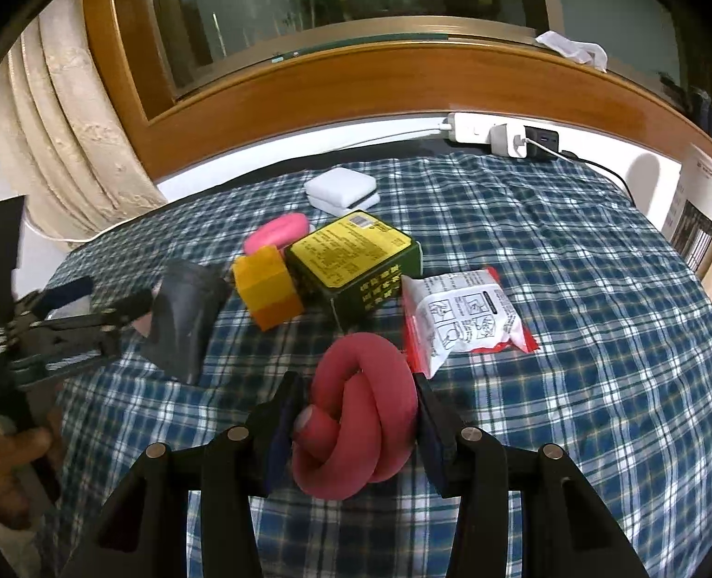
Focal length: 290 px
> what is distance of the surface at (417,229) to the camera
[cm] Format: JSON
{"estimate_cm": 22.9}
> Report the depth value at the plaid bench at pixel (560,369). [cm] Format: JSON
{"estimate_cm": 12.0}
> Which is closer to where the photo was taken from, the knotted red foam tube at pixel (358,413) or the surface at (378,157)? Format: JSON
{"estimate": "knotted red foam tube at pixel (358,413)"}
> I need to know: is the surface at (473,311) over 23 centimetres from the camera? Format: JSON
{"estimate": false}
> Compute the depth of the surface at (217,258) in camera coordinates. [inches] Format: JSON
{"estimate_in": 10.0}
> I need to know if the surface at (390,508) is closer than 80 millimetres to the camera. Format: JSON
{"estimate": false}
